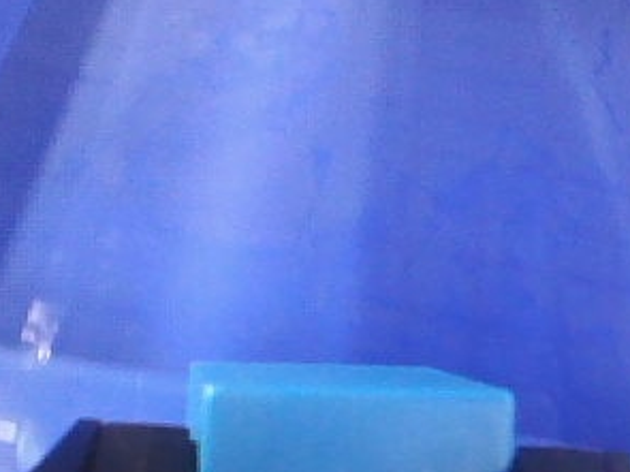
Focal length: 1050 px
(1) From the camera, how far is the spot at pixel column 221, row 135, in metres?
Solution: 0.471 metres
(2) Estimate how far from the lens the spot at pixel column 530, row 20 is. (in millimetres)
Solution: 571 millimetres
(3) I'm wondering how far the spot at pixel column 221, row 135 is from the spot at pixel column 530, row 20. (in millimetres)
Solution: 200 millimetres
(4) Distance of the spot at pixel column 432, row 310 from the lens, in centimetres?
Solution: 42.7 centimetres
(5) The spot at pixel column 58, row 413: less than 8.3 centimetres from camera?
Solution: no
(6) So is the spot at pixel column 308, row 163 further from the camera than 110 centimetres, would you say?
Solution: no
